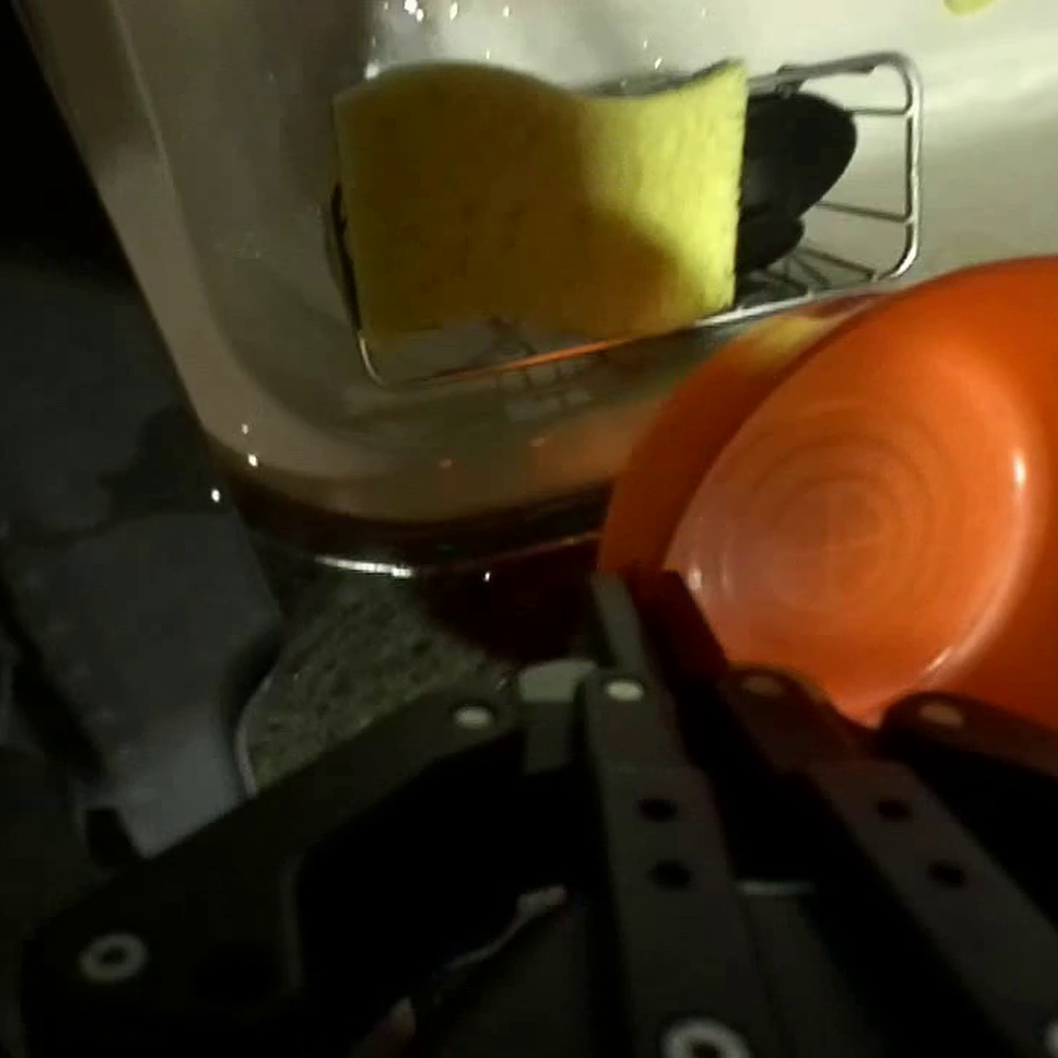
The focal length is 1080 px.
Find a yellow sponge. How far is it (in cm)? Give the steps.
Pixel: (537, 193)
Edges: (343, 201), (736, 201)
Size in pixels = 736 - 343 = 393 px
Physical size ≈ 11.5 cm
Distance from the camera = focal length · physical size / size in pixels = 1080 · 11.5 / 393 = 31.6 cm
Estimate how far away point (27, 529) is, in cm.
23.7
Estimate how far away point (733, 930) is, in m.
0.080
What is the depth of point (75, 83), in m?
0.251
